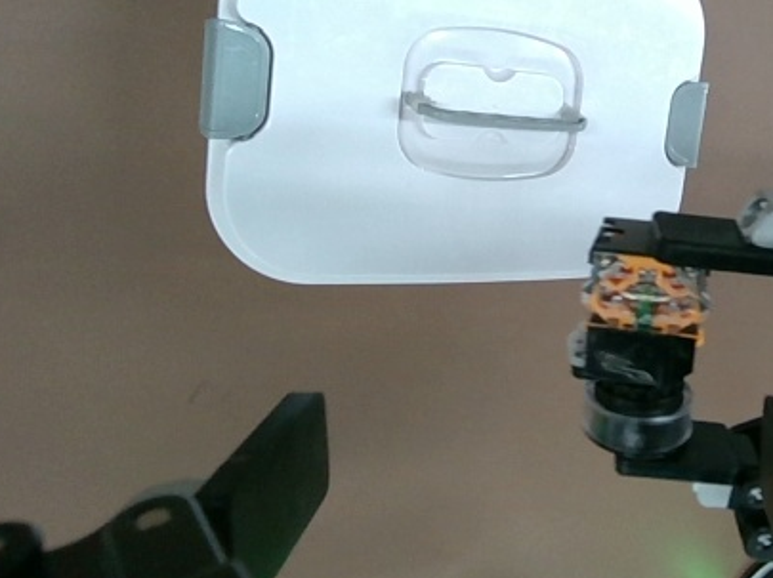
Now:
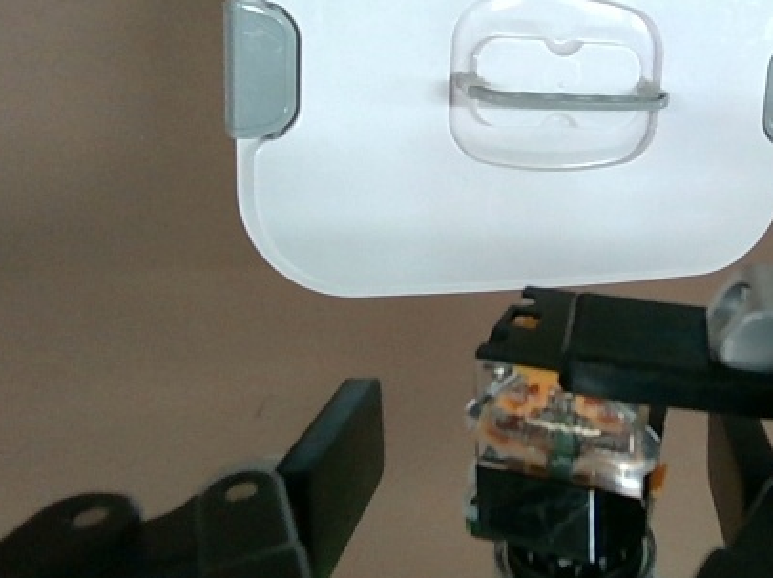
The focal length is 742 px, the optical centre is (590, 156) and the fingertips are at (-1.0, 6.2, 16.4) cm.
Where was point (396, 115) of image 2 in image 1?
[353, 125]
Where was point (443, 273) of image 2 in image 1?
[389, 265]
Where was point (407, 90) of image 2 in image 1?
[364, 104]
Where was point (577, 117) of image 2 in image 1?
[507, 135]
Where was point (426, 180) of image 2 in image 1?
[377, 183]
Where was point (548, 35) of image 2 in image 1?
[486, 63]
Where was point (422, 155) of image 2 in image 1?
[374, 162]
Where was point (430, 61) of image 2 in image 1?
[384, 81]
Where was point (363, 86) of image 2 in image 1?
[325, 99]
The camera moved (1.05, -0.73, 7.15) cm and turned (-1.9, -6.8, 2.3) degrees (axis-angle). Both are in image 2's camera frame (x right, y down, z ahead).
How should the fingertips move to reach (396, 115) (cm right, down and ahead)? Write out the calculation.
Same point in image 1: (353, 125)
Lens distortion: small
With the camera's turn undone = (353, 125) rotated by (1.9, 6.8, -2.3) degrees = (445, 109)
Shift in x = 445 − 396 = 49 px
Pixels from centre = 445 − 590 = -145 px
Depth = (focal length × move right − pixels from centre × move ahead) / shift = (742 × 1.05 − (-145) × 7.15) / 49 = (779.1 − (-1036.75)) / 49 = 1815.85 / 49 = 37.1 cm
Right of the camera = (x − centre x) × depth / focal length = (396 − 590) × 37.1 / 742 = -9.7 cm
Down from the camera = (y − centre y) × depth / focal length = (115 − 156) × 37.1 / 742 = -2.1 cm
Offset = (right, down, depth) − fingertips = (-9.7, -2.1, 37.1) − (-1.0, 6.2, 16.4) = (-8.7, -8.3, 20.7) cm
Is that point where the fingertips would close? no
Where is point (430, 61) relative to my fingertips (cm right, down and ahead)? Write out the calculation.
Same point in image 1: (384, 81)
Lens distortion: small
With the camera's turn undone = (384, 81) rotated by (1.9, 6.8, -2.3) degrees = (472, 65)
Shift in x = 472 − 430 = 42 px
Pixels from centre = 472 − 590 = -118 px
Depth = (focal length × move right − pixels from centre × move ahead) / shift = (742 × 1.05 − (-118) × 7.15) / 42 = (779.1 − (-843.7)) / 42 = 1622.8 / 42 = 38.6 cm
Right of the camera = (x − centre x) × depth / focal length = (430 − 590) × 38.6 / 742 = -8.3 cm
Down from the camera = (y − centre y) × depth / focal length = (61 − 156) × 38.6 / 742 = -4.9 cm
Offset = (right, down, depth) − fingertips = (-8.3, -4.9, 38.6) − (-1.0, 6.2, 16.4) = (-7.3, -11.1, 22.2) cm
Is that point where the fingertips would close? no
